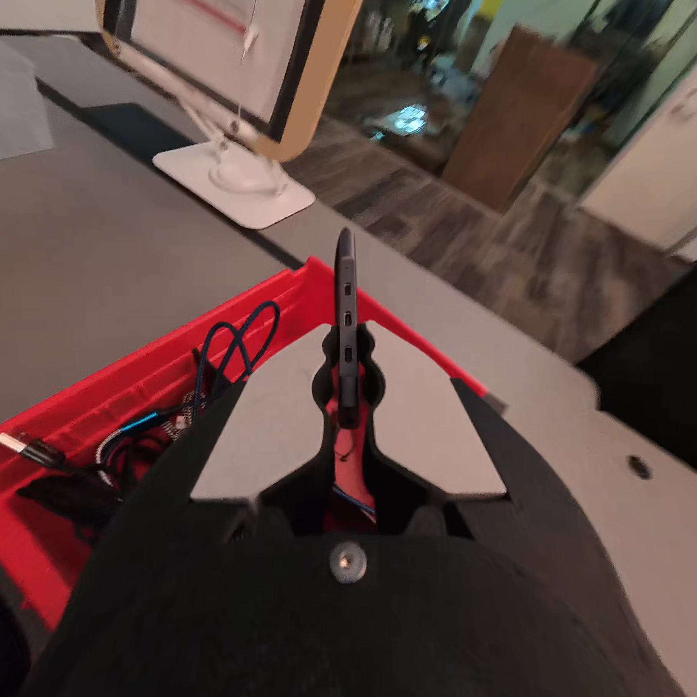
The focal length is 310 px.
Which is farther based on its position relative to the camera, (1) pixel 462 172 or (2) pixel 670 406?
(1) pixel 462 172

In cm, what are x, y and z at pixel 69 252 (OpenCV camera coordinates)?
(-32.1, -11.1, 36.2)

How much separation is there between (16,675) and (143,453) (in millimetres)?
129

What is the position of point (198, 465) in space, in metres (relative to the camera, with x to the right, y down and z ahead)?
(-0.034, 0.026, 0.071)

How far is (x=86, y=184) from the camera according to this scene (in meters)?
0.430

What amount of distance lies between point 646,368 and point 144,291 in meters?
0.794

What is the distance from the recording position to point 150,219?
0.426m

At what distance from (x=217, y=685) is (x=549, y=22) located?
7.514m

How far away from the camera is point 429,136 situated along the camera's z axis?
2.680 m

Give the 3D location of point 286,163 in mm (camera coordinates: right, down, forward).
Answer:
(-412, -1230, 2047)

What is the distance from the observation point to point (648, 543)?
1.245 ft

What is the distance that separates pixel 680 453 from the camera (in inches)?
23.27

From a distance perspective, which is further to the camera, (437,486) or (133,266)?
(133,266)

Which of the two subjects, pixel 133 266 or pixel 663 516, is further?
pixel 663 516

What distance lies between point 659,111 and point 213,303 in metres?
3.908

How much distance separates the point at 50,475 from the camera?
0.676ft

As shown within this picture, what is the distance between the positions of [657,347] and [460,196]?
2.342m

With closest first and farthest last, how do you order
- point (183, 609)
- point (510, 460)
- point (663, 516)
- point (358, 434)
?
point (183, 609)
point (510, 460)
point (358, 434)
point (663, 516)

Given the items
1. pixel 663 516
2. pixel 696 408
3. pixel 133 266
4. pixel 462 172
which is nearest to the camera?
pixel 133 266

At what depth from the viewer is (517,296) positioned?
185.8 centimetres

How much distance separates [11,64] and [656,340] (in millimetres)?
1020

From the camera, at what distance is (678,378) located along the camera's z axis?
53.6 centimetres

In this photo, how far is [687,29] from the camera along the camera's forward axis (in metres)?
3.768
